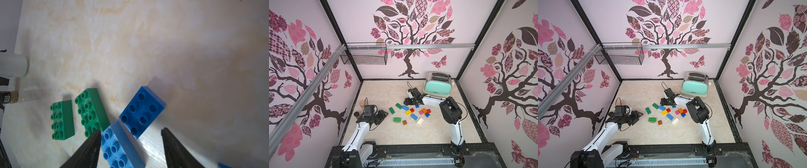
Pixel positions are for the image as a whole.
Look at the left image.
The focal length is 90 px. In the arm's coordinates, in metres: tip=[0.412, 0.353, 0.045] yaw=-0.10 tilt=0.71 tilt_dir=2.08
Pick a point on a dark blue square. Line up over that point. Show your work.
Dark blue square: at (141, 111)
Going straight down, the gripper lands at: (137, 130)
Error right in the picture ~ 0.005 m
Error up in the picture ~ 0.020 m
Picture right, in the arm's axes = (cos(yaw), sin(yaw)) = (cos(-0.10), sin(-0.10)) = (0.995, -0.100)
Picture up, in the arm's axes = (-sin(yaw), cos(yaw)) = (0.100, 0.995)
Move = error right * picture right + error up * picture up = 0.005 * (0.995, -0.100) + 0.020 * (0.100, 0.995) = (0.007, 0.019) m
Goal = tip + move = (0.412, 0.353) + (0.007, 0.019) = (0.419, 0.372) m
Distance to move = sqrt(0.007**2 + 0.019**2) = 0.02025 m
Already lined up (within 0.02 m)? 0.02025 >= 0.02, so no
